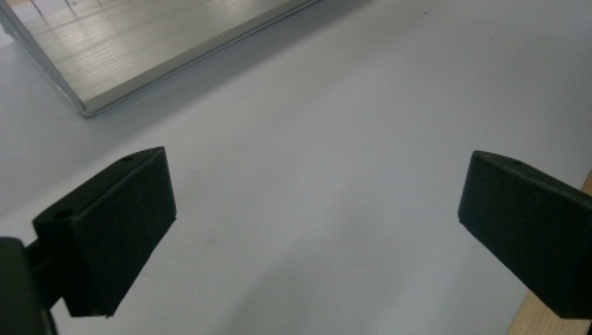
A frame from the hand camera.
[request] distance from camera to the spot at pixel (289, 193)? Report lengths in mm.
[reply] approximately 177 mm
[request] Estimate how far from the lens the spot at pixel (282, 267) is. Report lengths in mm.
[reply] approximately 151 mm
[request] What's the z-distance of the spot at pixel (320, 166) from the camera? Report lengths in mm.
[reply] approximately 188 mm
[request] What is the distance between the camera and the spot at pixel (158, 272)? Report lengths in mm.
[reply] approximately 150 mm
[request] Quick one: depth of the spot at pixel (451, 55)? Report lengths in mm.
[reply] approximately 260 mm
